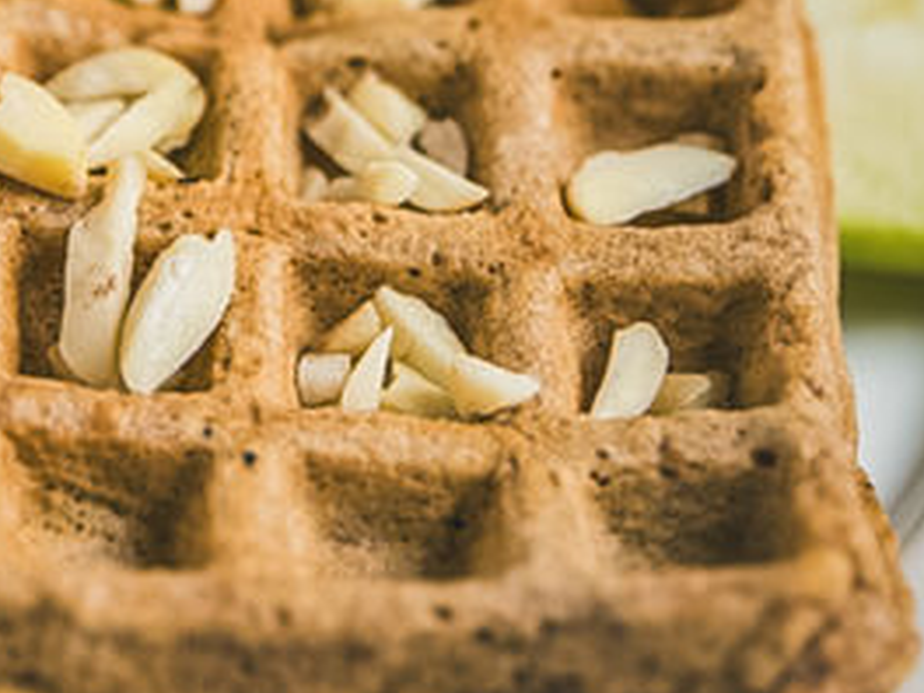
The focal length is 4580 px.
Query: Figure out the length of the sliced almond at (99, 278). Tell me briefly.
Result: Probably 2 centimetres.
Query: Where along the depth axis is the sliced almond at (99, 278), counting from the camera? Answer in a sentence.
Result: I'd say 36 centimetres.
